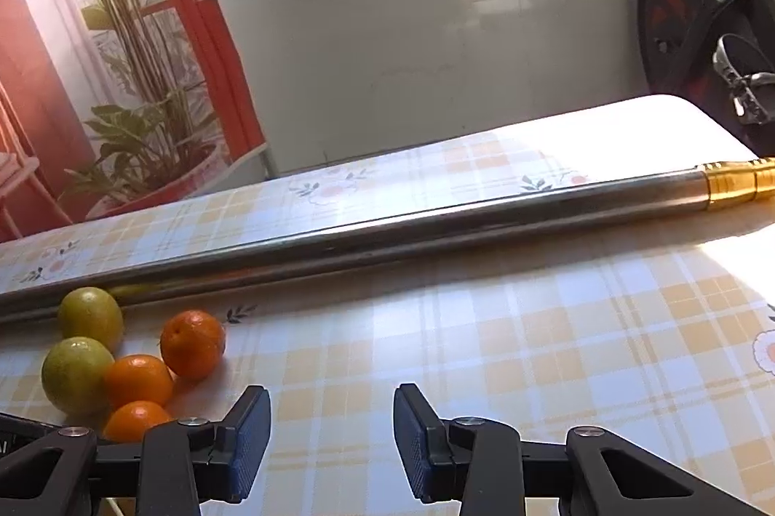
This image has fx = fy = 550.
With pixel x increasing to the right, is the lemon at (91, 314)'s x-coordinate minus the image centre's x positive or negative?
Negative

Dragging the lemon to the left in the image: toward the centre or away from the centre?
Away from the centre

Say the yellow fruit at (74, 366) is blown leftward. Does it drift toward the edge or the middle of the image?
The edge

